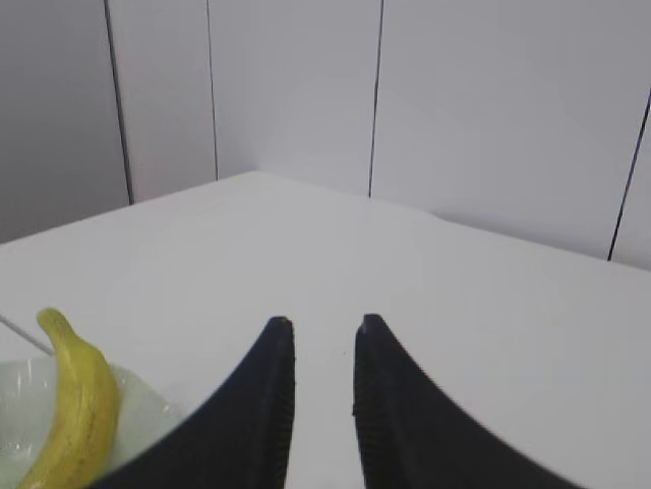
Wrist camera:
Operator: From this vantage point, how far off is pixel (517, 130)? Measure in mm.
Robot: 732 mm
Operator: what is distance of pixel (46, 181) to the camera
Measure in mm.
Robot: 1248 mm
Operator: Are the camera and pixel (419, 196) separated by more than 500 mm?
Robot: Yes
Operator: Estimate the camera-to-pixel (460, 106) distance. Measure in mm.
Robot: 772 mm
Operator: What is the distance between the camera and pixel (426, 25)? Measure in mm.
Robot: 763 mm
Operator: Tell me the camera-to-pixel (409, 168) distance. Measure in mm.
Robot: 859 mm
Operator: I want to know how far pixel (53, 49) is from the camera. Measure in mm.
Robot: 1177 mm
